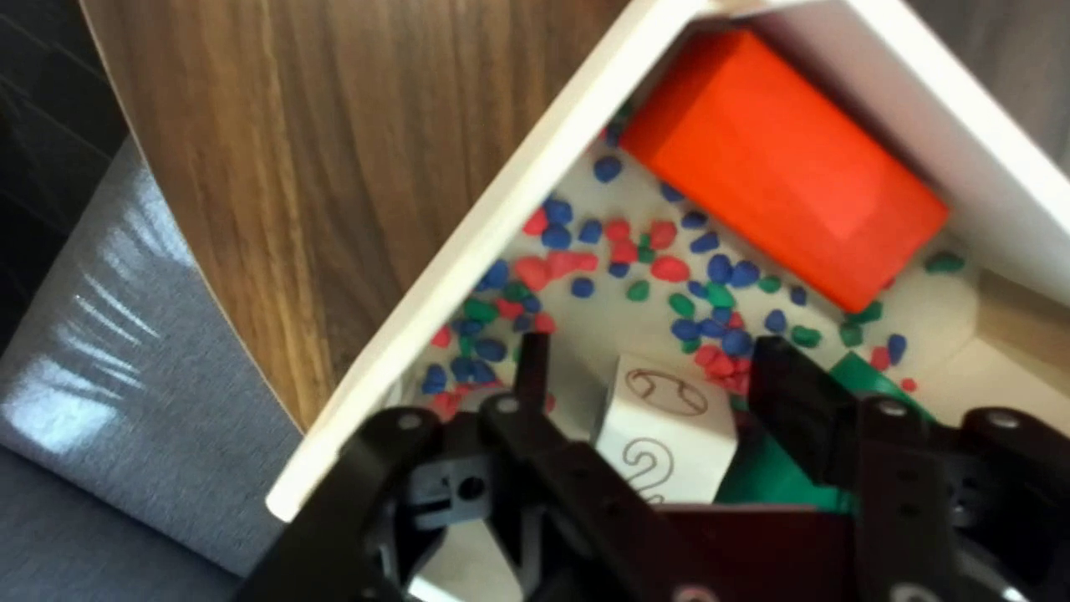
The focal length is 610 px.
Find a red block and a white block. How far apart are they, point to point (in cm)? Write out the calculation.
Red block: at (786, 166), depth: about 13.3 cm
White block: at (673, 427), depth: about 15.3 cm
Difference across the image: about 6.4 cm
Depth difference = 15.3 - 13.3 = 2.0 cm
Distance = sqrt(difference across the image^2 + depth difference^2) = sqrt(6.4^2 + 2.0^2) = 6.7 cm
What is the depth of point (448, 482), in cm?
11.4
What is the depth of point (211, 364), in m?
0.873
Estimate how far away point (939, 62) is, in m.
0.096
